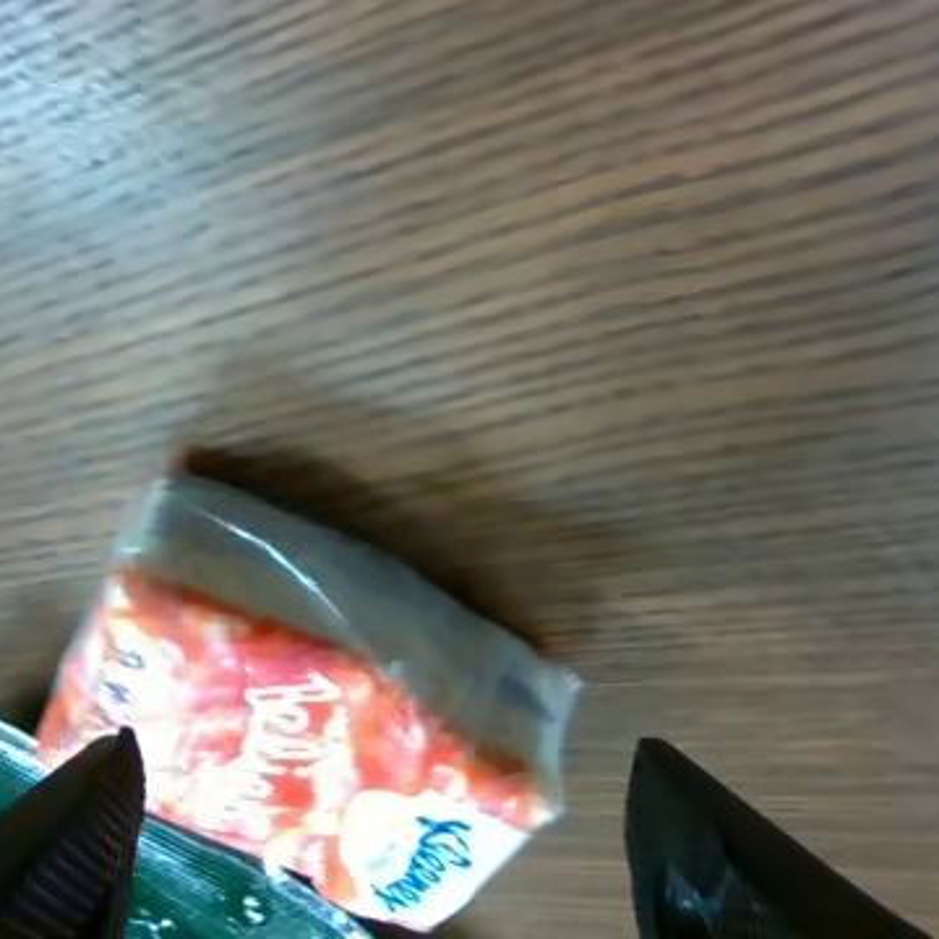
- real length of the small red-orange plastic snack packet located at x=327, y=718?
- 6.8 centimetres
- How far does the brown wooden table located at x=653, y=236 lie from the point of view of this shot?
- 9.6 centimetres
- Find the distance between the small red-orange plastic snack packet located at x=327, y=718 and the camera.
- 11.4 centimetres
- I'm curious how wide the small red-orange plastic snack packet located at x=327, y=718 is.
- 4.8 centimetres
